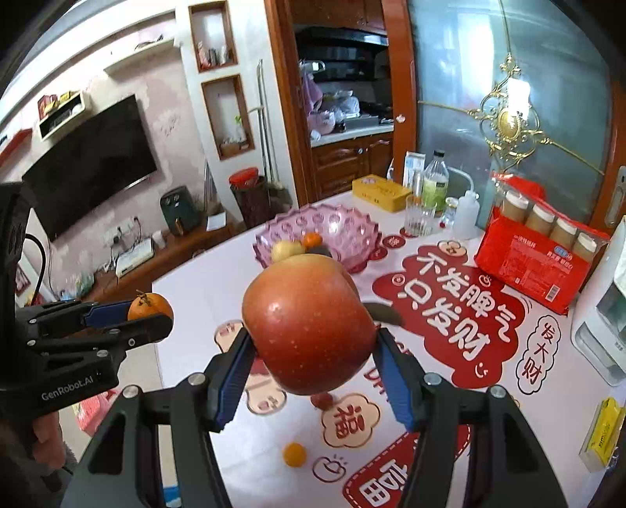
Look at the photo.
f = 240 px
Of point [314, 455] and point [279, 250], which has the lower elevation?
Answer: Point [314, 455]
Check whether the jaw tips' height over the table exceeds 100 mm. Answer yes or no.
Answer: Yes
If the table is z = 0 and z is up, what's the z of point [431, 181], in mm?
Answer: 108 mm
